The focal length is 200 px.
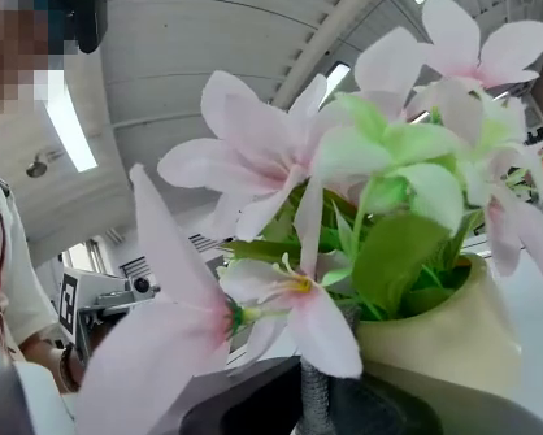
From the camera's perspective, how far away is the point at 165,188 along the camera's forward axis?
328.4 cm

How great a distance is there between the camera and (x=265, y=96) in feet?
8.249

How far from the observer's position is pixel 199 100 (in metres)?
2.162

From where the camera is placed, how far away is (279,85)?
2.399 meters

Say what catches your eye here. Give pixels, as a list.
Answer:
- cream flower pot [450, 335]

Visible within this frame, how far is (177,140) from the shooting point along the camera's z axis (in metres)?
2.557
